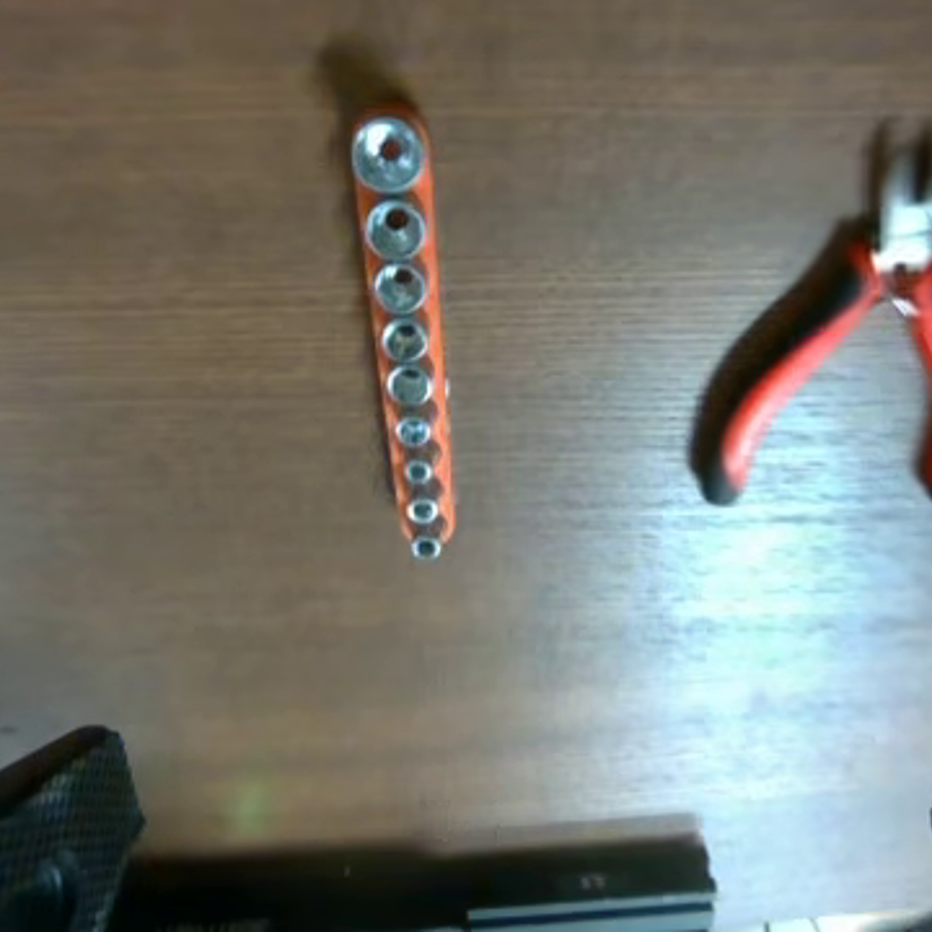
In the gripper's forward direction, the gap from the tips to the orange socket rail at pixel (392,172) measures 12.5cm.
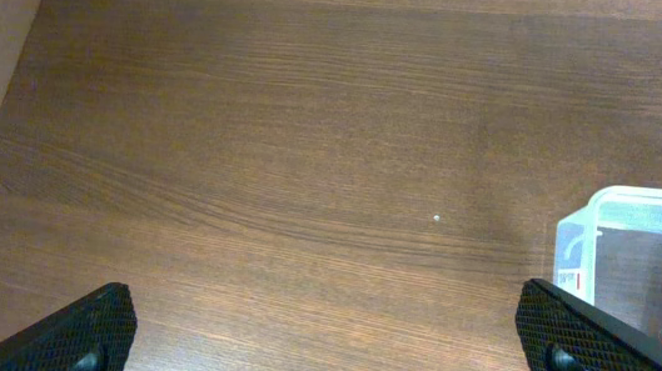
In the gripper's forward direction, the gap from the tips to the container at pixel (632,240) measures 21.6cm.
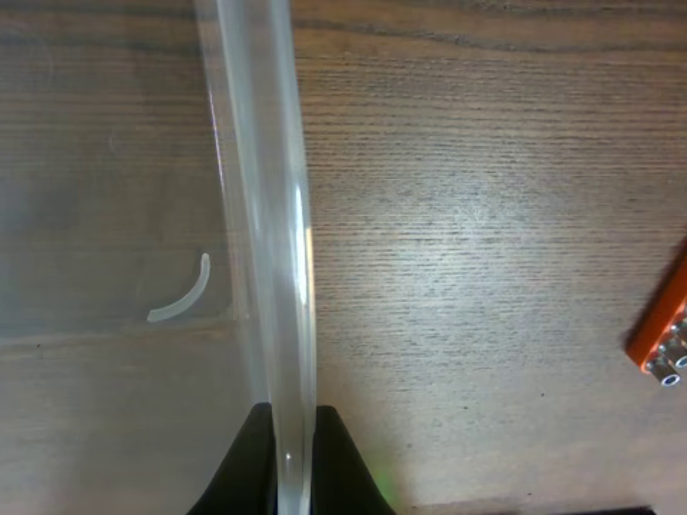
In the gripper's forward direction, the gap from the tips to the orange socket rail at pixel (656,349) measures 11.3cm.
